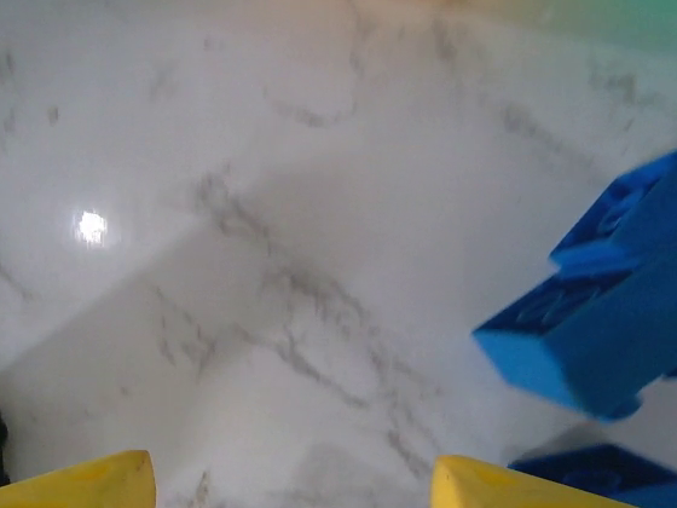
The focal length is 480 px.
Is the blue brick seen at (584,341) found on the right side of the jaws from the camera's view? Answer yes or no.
Yes

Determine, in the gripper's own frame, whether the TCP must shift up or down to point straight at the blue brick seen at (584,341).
Up

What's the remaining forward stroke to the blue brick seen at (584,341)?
About 1.3 centimeters

